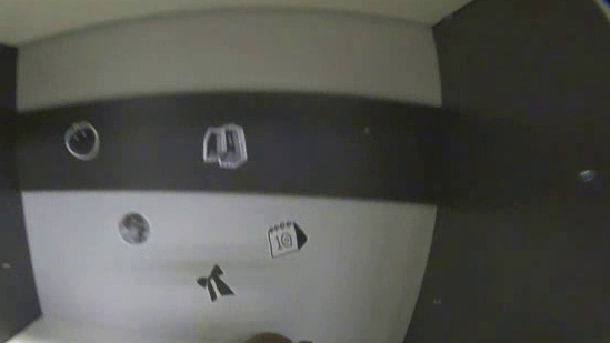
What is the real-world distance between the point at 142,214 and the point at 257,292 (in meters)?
0.165

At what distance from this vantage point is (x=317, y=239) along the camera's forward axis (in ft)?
1.240

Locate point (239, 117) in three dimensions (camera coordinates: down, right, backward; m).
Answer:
(-0.065, -0.065, -0.366)

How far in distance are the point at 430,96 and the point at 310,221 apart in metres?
0.214

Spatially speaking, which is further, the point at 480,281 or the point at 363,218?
the point at 363,218

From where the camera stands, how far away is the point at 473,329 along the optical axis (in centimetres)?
24.5

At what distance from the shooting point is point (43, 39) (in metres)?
0.340

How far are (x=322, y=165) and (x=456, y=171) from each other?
141 mm

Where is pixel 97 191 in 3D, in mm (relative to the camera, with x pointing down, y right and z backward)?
(19, -234, -355)

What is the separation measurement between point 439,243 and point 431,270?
0.120ft

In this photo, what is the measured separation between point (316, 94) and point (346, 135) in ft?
0.185

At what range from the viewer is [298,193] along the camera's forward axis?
374 mm

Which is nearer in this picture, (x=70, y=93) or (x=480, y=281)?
(x=480, y=281)

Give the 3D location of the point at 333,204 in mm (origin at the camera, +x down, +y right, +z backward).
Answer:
(38, 31, -377)

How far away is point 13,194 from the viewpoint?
12.88 inches

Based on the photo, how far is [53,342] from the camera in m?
0.300

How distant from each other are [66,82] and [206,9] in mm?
193

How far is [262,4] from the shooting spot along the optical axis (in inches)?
13.82

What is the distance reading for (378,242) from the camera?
0.383 meters

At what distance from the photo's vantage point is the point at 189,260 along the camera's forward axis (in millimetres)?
369
